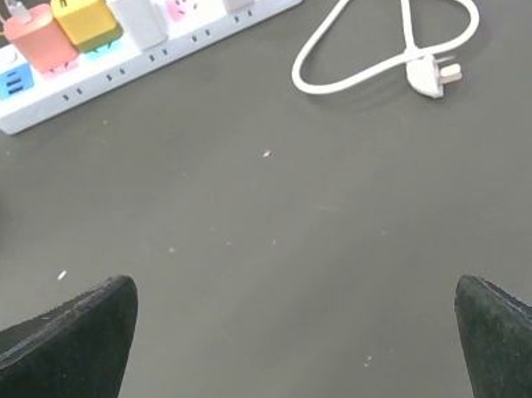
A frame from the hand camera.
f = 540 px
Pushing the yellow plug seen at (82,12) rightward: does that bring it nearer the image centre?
Yes.
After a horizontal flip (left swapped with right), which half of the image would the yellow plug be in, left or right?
Right.
